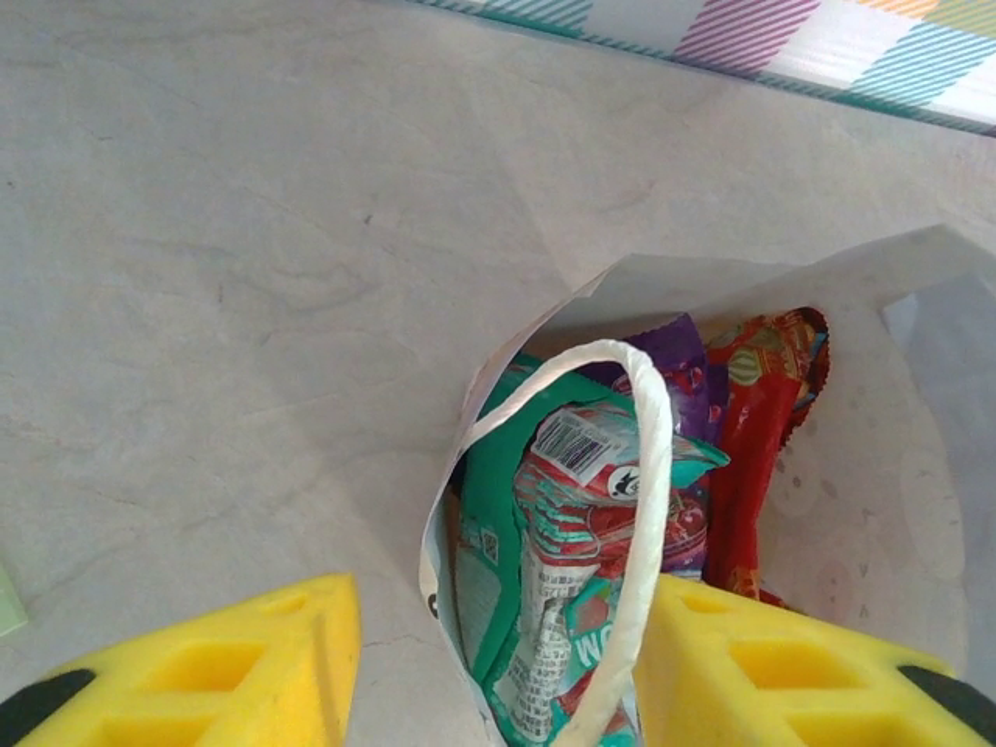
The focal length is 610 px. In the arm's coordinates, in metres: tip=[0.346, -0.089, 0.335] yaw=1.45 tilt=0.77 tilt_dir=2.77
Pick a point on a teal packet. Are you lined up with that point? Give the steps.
Teal packet: pixel (545, 623)
Where the gripper would land if lowered vertically: (373, 566)
Error right in the image ≈ 0.037 m
Error up in the image ≈ -0.012 m
Image right, in the arm's axes = (cos(yaw), sin(yaw)) = (cos(1.45), sin(1.45)) = (0.121, 0.993)
Image up, in the arm's axes = (-sin(yaw), cos(yaw)) = (-0.993, 0.121)
Move = error right × image right + error up × image up = 0.037 × (0.121, 0.993) + (-0.012) × (-0.993, 0.121) = (0.016, 0.035) m
Goal = tip + move = (0.346, -0.089) + (0.016, 0.035) = (0.362, -0.054) m
Length of the move = √(0.016² + 0.035²) = 0.038 m
Lined up (within 0.02 m)? 0.038 ≥ 0.02, so no
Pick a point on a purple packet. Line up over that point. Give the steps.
Purple packet: pixel (688, 354)
Where the gripper would land if lowered vertically: (373, 566)
Error right in the image ≈ 0.104 m
Error up in the image ≈ 0.082 m
Image right, in the arm's axes = (cos(yaw), sin(yaw)) = (cos(1.45), sin(1.45)) = (0.121, 0.993)
Image up, in the arm's axes = (-sin(yaw), cos(yaw)) = (-0.993, 0.121)
Move = error right × image right + error up × image up = 0.104 × (0.121, 0.993) + 0.082 × (-0.993, 0.121) = (-0.069, 0.113) m
Goal = tip + move = (0.346, -0.089) + (-0.069, 0.113) = (0.277, 0.024) m
Length of the move = √((-0.069)² + 0.113²) = 0.132 m
Already lined up (within 0.02 m)? 0.132 ≥ 0.02, so no
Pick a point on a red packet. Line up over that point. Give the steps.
Red packet: pixel (758, 444)
Where the gripper would land if lowered vertically: (373, 566)
Error right in the image ≈ 0.139 m
Error up in the image ≈ 0.049 m
Image right, in the arm's axes = (cos(yaw), sin(yaw)) = (cos(1.45), sin(1.45)) = (0.121, 0.993)
Image up, in the arm's axes = (-sin(yaw), cos(yaw)) = (-0.993, 0.121)
Move = error right × image right + error up × image up = 0.139 × (0.121, 0.993) + 0.049 × (-0.993, 0.121) = (-0.032, 0.144) m
Goal = tip + move = (0.346, -0.089) + (-0.032, 0.144) = (0.314, 0.055) m
Length of the move = √((-0.032)² + 0.144²) = 0.148 m
Already lined up (within 0.02 m)? 0.148 ≥ 0.02, so no
